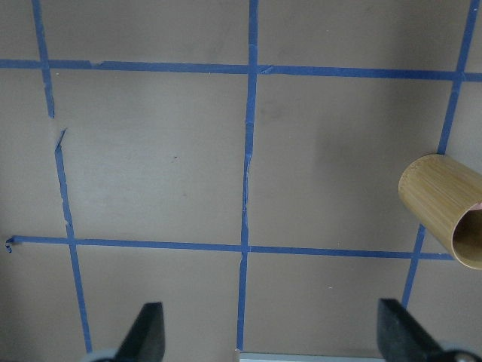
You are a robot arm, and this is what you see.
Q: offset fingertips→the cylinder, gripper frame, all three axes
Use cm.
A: 19.6cm to the right, then 3.1cm up, then 21.2cm forward
